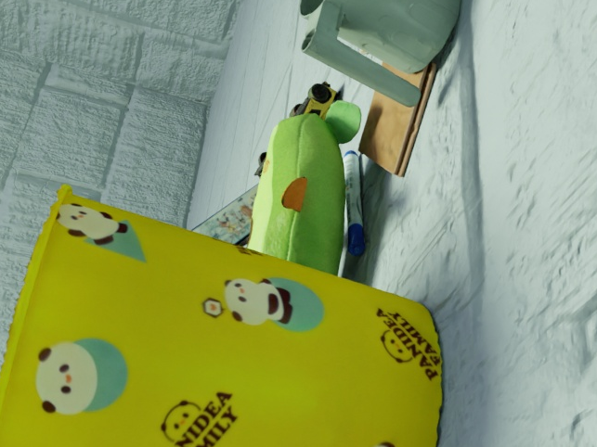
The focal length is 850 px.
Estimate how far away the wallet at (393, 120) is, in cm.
75.0
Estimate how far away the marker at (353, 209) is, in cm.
82.2
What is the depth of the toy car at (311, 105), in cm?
102.5
